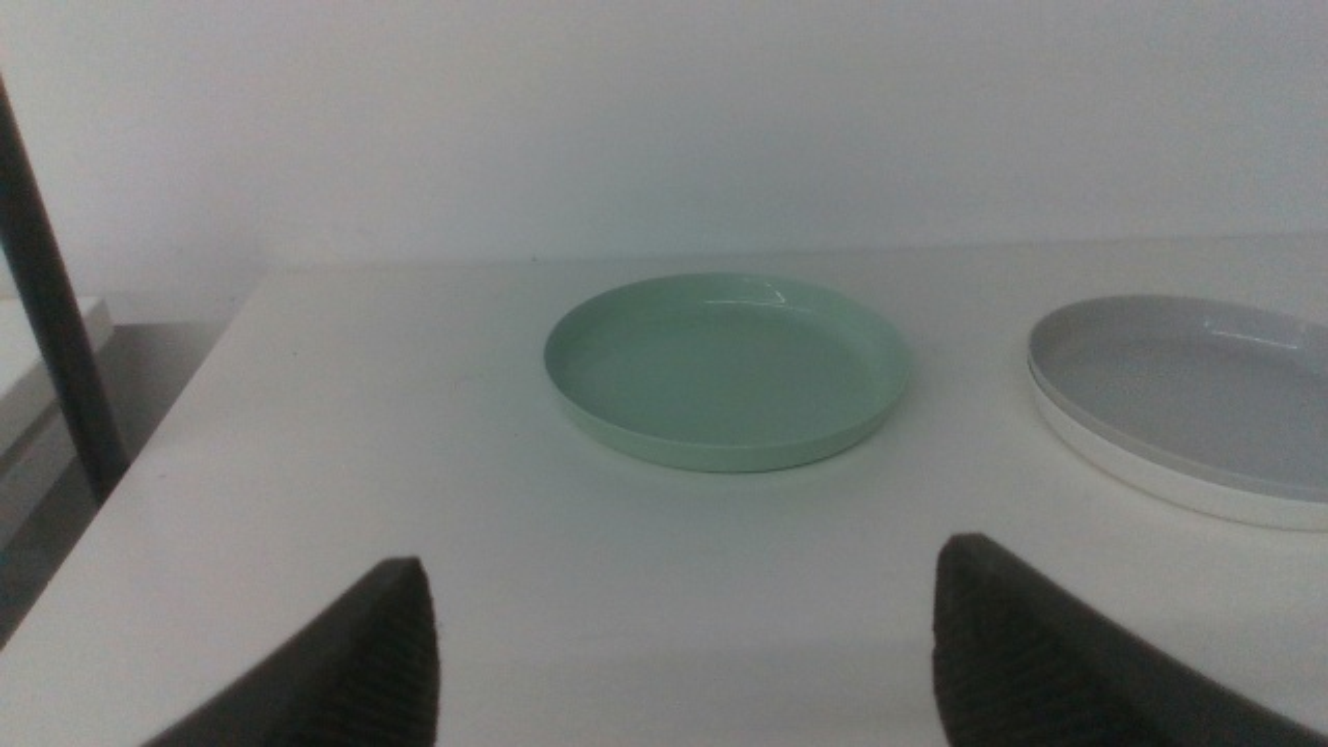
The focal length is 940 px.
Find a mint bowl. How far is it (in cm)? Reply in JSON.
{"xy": [725, 372], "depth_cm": 48.8}
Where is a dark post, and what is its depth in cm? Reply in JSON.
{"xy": [50, 291], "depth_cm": 40.5}
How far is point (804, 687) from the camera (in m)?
0.304
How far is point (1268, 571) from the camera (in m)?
0.350
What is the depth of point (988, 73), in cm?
58.7
